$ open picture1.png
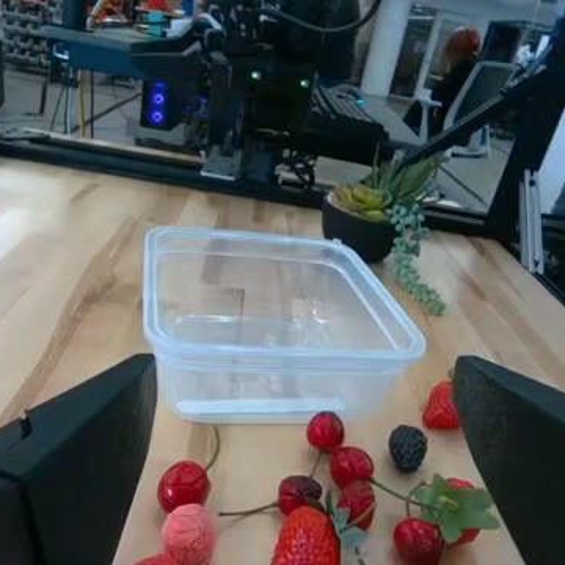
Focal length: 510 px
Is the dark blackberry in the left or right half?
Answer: right
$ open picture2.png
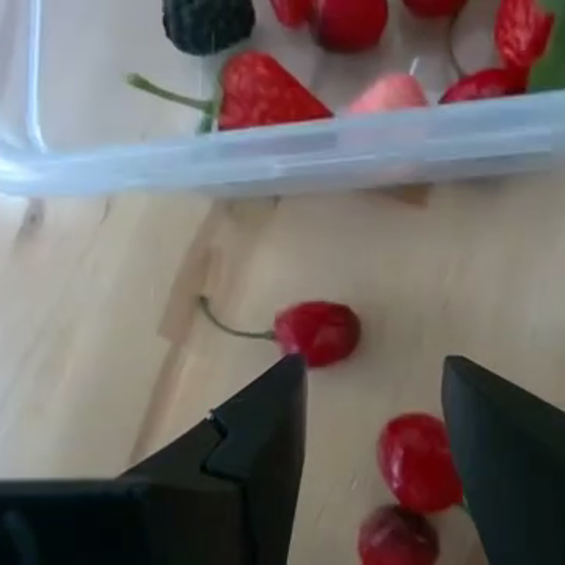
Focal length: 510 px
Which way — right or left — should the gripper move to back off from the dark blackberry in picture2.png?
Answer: right
